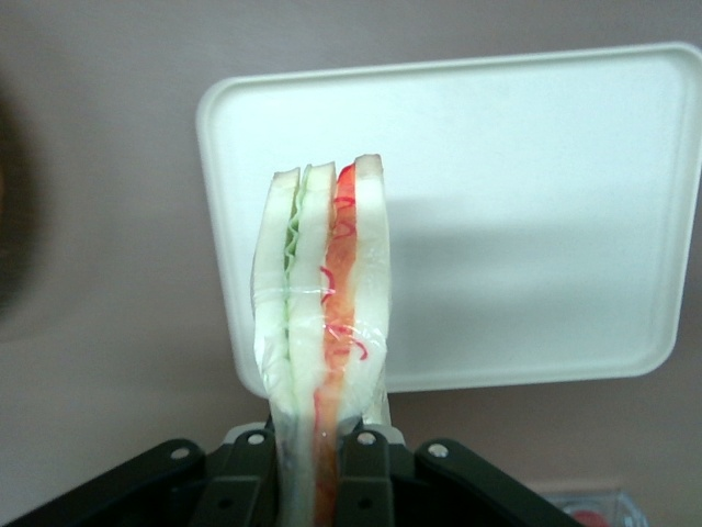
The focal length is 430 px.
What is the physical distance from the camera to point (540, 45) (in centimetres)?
30.6

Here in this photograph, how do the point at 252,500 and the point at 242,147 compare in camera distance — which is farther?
the point at 242,147

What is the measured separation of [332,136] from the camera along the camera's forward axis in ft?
1.065

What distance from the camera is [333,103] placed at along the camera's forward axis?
318mm

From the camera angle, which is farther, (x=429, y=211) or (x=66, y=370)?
(x=66, y=370)

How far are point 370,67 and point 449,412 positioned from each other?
11.83 inches

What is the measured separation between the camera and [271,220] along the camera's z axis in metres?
0.163

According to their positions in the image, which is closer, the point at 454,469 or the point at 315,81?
the point at 454,469

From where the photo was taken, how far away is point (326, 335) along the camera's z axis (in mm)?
134

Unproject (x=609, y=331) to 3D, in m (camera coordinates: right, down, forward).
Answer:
(0.222, 0.054, 0.367)

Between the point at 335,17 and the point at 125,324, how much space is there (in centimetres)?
30.2

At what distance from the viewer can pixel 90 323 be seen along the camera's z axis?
1.212ft

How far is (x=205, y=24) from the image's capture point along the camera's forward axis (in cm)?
30.6

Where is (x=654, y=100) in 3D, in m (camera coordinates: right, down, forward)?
(0.224, -0.126, 0.316)

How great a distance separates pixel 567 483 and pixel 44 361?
0.503m

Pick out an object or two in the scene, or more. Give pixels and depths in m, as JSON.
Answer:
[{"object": "sandwich", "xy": [324, 331], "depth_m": 0.134}, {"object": "tray", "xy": [527, 220], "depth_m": 0.341}]

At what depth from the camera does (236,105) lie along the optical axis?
1.046 feet

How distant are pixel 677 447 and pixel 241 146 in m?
0.477
